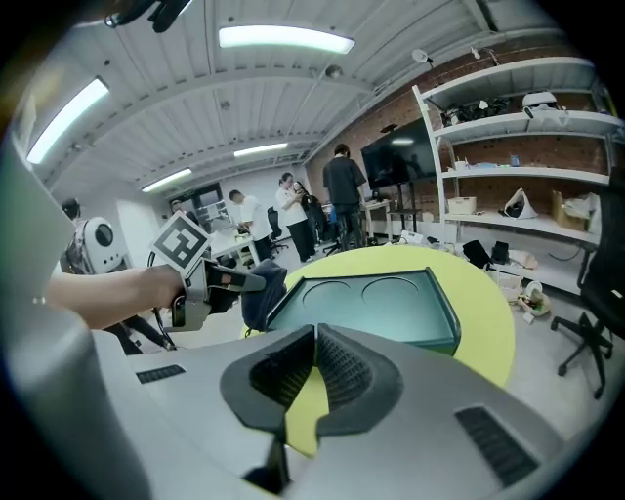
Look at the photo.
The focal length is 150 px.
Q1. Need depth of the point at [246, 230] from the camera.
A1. about 2.24 metres

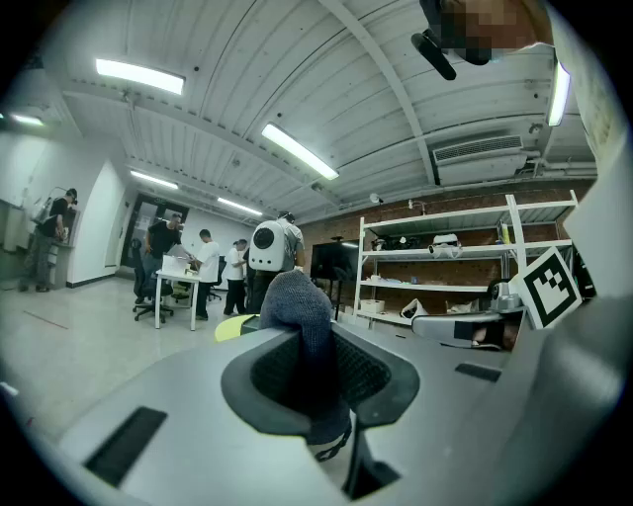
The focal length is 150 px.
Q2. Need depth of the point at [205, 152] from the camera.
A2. about 2.23 metres

